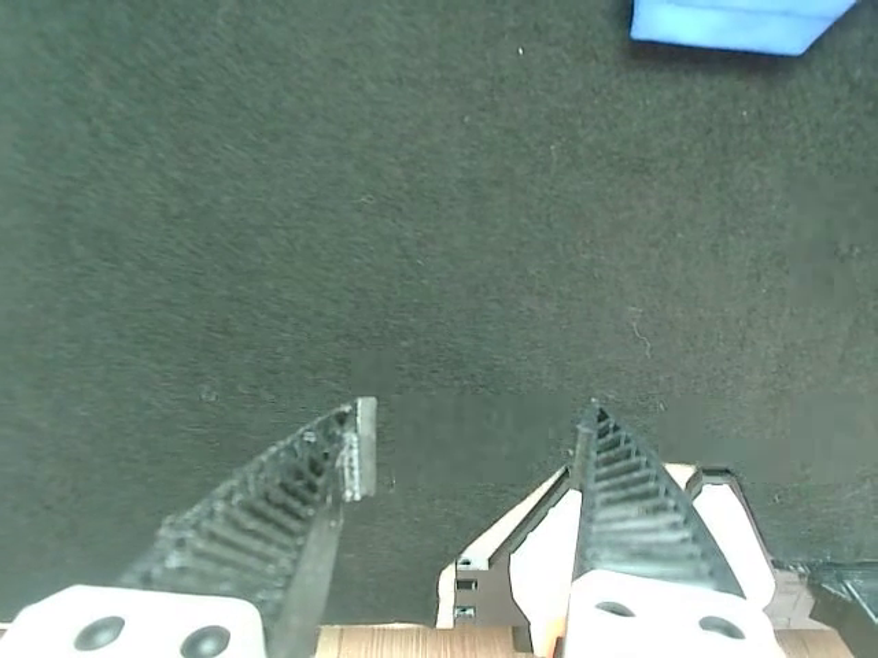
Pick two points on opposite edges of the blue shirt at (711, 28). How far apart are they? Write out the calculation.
Real size ≈ 6.0 cm
Edges: (630, 28), (829, 28)
Size in the image = 829 - 630 = 199 px
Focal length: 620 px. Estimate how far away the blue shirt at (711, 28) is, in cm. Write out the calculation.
Depth = focal length · real size / size in the image = 620 · 6.0 / 199 = 18.7 cm
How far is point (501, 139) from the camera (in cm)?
20.9
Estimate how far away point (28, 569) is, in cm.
28.9
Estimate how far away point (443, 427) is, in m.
0.26
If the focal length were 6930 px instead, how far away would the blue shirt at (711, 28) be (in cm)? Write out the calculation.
Depth = focal length · real size / size in the image = 6930 · 6.0 / 199 = 208.9 cm
